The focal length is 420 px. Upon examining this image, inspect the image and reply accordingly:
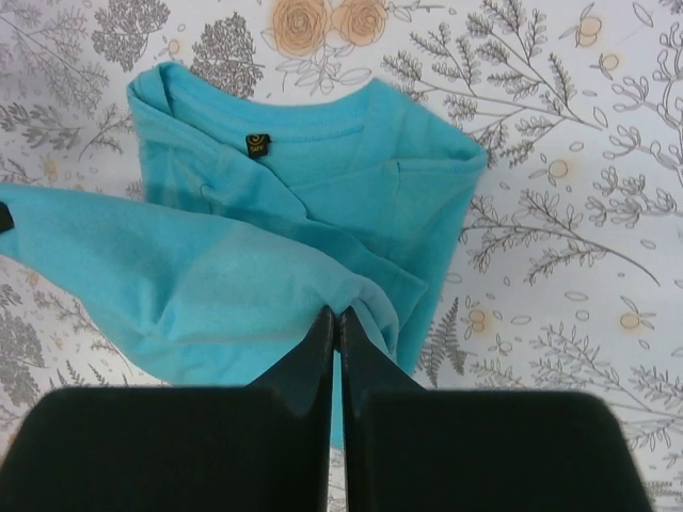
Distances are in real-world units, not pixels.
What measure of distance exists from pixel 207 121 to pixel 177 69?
44 mm

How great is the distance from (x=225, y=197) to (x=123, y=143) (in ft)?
0.364

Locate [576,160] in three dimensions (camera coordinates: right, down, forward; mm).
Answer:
(123, -52, 217)

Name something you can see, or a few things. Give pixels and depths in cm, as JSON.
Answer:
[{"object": "collar label", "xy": [256, 144], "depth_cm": 27.1}, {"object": "fabric", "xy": [213, 278], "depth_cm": 17.4}]

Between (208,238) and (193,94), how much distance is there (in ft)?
0.511

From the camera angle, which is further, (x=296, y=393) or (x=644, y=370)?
(x=644, y=370)

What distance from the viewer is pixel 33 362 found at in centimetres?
41.7

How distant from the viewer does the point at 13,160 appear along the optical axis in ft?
1.225

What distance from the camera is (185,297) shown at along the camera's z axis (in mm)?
178

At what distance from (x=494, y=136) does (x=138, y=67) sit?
25.7 cm

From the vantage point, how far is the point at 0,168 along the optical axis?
381 mm

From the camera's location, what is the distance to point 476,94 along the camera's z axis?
229mm

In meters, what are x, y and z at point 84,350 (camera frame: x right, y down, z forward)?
(-0.239, 0.083, 0.386)

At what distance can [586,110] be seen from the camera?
211 mm

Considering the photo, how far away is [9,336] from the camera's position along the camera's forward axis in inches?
16.70

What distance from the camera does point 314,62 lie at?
0.258m

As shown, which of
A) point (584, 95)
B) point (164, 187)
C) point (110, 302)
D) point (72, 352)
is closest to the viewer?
point (110, 302)
